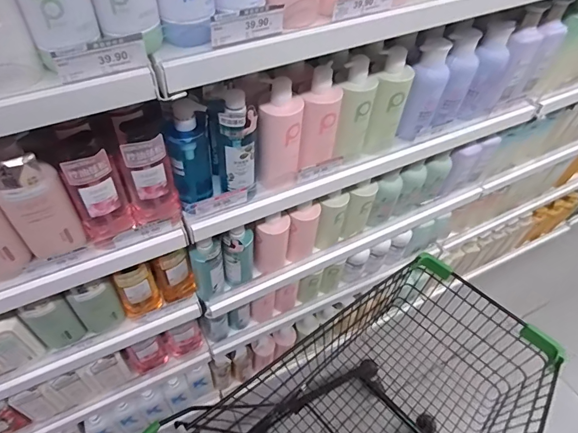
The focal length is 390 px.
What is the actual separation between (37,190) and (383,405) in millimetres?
1023

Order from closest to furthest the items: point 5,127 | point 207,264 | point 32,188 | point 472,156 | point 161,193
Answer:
1. point 5,127
2. point 32,188
3. point 161,193
4. point 207,264
5. point 472,156

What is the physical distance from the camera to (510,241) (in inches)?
68.09

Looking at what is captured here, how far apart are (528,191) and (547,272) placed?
1134mm

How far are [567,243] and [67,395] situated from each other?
2633 millimetres

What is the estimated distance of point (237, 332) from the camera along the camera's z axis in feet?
3.903

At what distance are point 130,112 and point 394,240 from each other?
93.3 centimetres

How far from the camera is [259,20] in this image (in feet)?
1.552

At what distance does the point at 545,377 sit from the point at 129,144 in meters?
0.962

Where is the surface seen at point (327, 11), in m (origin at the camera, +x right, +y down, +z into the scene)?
(0.052, -0.287, 0.532)

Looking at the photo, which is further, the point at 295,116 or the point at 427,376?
the point at 427,376

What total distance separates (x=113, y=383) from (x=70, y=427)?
0.617 ft

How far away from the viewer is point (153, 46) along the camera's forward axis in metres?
0.436

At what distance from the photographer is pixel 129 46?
0.412 m

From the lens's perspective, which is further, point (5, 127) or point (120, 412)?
point (120, 412)

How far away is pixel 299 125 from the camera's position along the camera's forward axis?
26.44 inches

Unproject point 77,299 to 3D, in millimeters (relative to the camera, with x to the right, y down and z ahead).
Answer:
(-406, 159, 714)

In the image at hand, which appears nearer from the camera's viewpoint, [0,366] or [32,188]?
[32,188]

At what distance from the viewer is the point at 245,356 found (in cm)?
126.5

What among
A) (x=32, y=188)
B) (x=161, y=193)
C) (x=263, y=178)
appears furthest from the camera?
(x=263, y=178)

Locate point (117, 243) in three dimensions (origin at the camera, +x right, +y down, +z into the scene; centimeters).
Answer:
(-29.2, 4.6, 63.5)

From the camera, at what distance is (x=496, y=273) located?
7.324ft

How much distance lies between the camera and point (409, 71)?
28.88 inches
